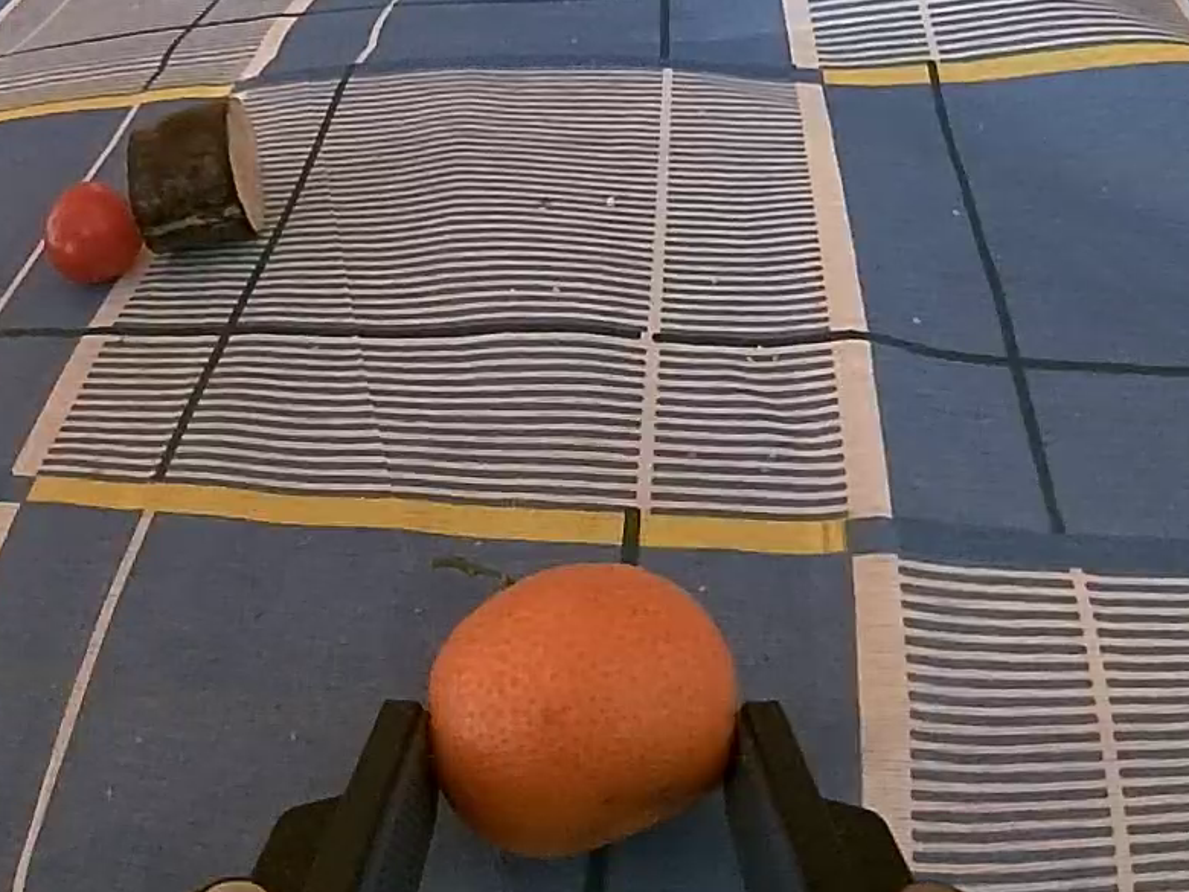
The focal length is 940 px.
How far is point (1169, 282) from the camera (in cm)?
18.8
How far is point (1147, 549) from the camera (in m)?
0.147
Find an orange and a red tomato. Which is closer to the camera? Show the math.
Orange: pixel (586, 688), depth ≈ 10.5 cm
Red tomato: pixel (86, 234), depth ≈ 20.1 cm
Comparison: 10.5 < 20.1
Closer: orange
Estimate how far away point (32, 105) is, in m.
0.272
